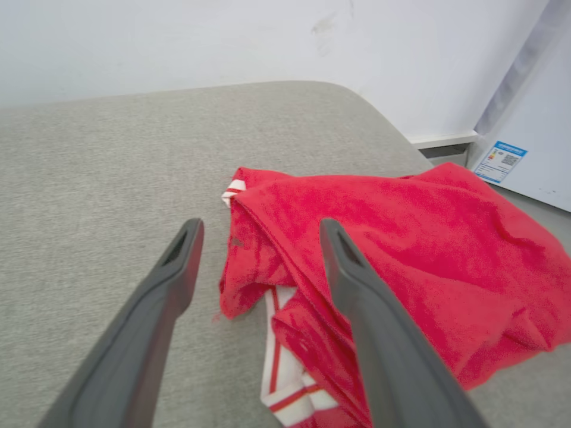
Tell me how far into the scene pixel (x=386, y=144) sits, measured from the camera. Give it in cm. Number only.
31.9
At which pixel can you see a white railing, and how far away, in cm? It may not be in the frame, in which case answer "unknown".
unknown
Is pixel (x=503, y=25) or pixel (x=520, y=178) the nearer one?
pixel (x=503, y=25)
